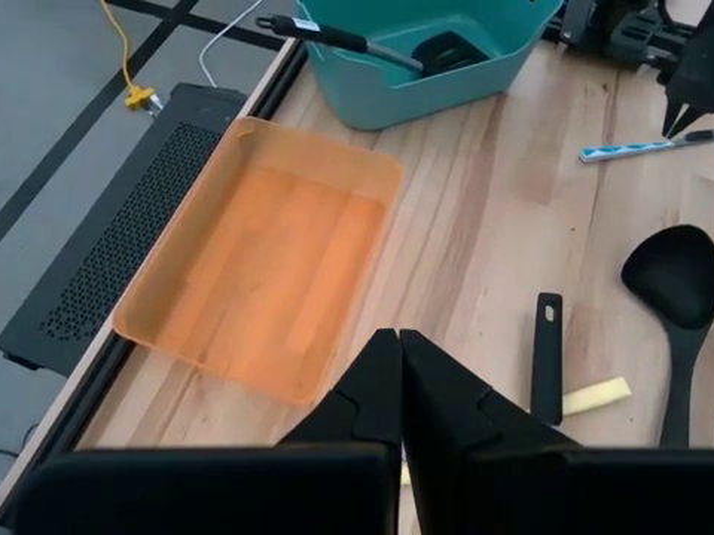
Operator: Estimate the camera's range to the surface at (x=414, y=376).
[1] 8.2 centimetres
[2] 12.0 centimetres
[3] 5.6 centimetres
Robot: 1
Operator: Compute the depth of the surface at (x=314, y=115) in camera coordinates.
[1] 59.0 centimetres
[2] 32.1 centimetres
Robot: 1
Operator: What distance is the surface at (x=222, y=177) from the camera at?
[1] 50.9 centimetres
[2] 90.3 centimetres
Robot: 1
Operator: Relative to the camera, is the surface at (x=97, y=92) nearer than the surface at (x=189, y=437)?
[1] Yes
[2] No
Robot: 2
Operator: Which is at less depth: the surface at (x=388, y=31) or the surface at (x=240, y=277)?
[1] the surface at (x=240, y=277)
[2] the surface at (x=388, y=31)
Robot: 1
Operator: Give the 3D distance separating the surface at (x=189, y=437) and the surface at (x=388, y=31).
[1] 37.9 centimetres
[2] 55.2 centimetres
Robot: 2
